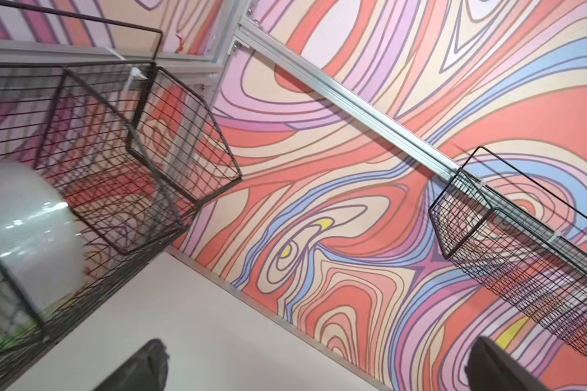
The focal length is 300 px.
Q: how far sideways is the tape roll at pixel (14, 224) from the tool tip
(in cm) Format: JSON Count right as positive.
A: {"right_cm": -16.8}
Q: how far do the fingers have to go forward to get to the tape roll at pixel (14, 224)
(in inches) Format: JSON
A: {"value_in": 3.3}
